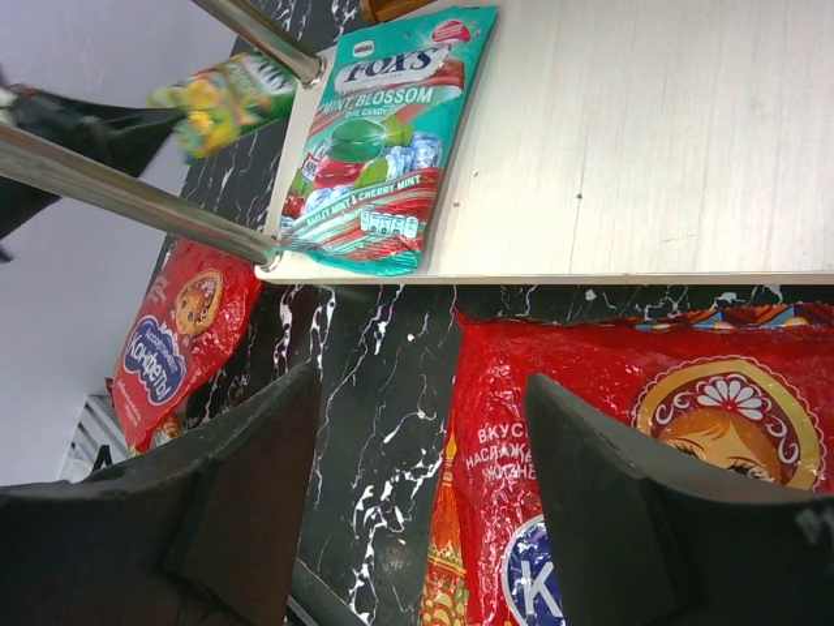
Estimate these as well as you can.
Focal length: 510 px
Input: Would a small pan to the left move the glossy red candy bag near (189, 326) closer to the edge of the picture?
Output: No.
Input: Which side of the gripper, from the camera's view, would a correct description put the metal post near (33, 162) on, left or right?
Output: Left.
